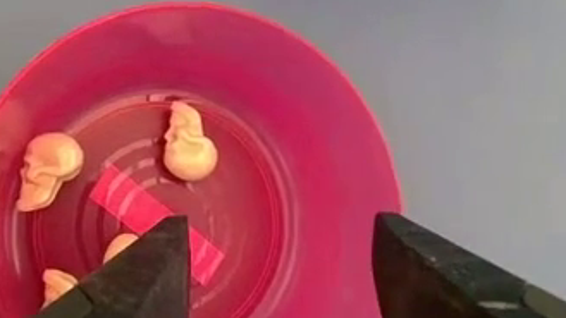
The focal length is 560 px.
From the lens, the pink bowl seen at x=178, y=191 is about 7 in away.
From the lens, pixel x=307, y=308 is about 7 in away.
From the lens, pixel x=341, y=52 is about 8 in away.
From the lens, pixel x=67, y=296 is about 3 in away.
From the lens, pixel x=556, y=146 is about 10 in away.
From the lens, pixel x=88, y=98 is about 6 in away.
